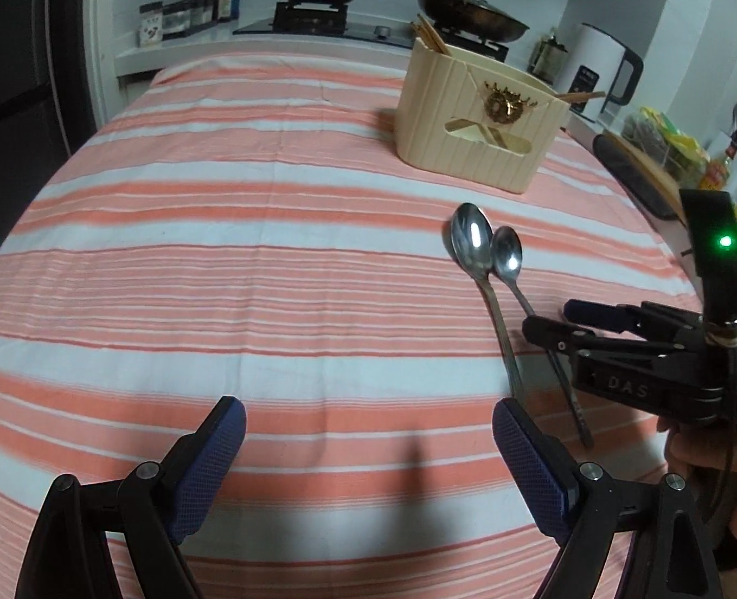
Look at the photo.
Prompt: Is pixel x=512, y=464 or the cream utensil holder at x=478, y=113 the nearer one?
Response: pixel x=512, y=464

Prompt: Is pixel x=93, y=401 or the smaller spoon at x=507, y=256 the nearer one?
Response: pixel x=93, y=401

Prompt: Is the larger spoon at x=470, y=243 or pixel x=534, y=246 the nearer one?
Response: larger spoon at x=470, y=243

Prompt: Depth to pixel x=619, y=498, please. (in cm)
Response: 5

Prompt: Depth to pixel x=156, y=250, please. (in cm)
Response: 20

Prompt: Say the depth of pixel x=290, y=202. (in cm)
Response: 25

